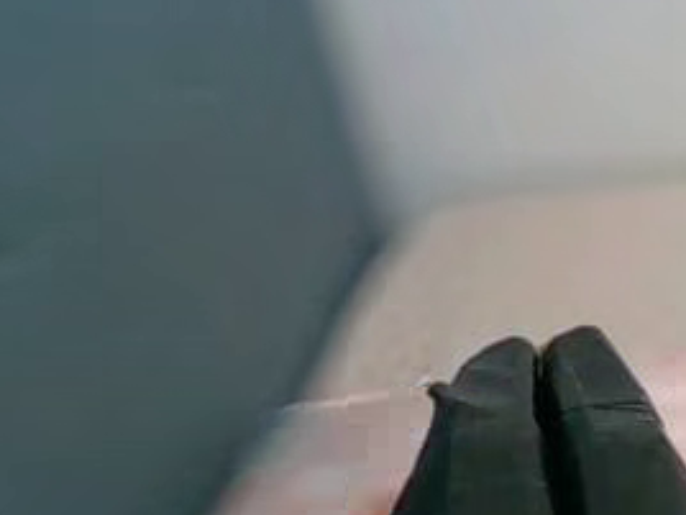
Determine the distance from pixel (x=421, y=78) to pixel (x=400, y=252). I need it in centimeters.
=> 14.2 cm
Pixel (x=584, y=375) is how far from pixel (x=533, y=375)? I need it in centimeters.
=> 0.5 cm
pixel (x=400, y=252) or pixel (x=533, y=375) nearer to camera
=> Pixel (x=533, y=375)
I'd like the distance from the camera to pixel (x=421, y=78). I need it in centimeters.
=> 81.2 cm
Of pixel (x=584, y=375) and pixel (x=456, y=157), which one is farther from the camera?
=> Pixel (x=456, y=157)
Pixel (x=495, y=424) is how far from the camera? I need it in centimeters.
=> 8.2 cm
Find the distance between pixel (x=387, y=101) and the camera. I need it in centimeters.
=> 82.9 cm
